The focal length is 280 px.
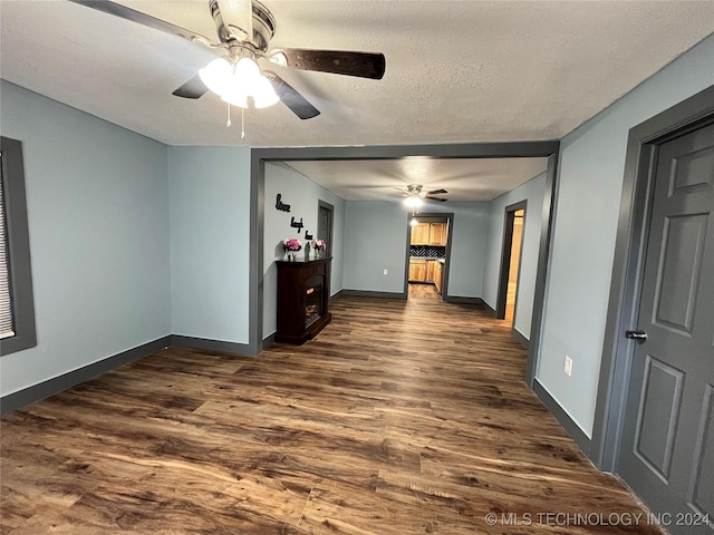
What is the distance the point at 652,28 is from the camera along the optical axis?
117 centimetres

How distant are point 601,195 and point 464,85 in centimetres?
117

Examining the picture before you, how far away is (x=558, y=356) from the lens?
89.1 inches

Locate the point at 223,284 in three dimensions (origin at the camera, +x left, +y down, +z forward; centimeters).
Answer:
(151, 20, 314)

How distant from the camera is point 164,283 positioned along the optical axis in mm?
3162

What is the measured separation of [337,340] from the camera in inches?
147

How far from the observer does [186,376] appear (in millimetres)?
2623

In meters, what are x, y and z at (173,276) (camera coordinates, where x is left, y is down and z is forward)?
(2.13, 0.11, 3.23)

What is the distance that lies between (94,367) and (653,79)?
4.49 meters

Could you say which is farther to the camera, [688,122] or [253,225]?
[253,225]

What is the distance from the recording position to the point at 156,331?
3.12 meters

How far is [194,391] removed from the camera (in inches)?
93.6

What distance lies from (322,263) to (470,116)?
2.77 meters

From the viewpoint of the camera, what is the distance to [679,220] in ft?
4.49

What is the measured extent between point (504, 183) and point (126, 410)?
5.07 meters

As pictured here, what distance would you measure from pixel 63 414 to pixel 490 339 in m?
4.48

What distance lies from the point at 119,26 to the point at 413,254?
28.1 feet

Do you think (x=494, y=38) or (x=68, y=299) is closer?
(x=494, y=38)

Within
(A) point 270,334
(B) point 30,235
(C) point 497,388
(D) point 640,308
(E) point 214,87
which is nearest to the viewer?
(E) point 214,87

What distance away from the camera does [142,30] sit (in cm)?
131

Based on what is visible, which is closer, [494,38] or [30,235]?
[494,38]

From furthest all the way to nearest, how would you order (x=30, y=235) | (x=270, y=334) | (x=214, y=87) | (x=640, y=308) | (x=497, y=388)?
(x=270, y=334) → (x=497, y=388) → (x=30, y=235) → (x=640, y=308) → (x=214, y=87)

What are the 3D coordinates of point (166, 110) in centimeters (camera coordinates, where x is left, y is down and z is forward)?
(149, -123, 218)
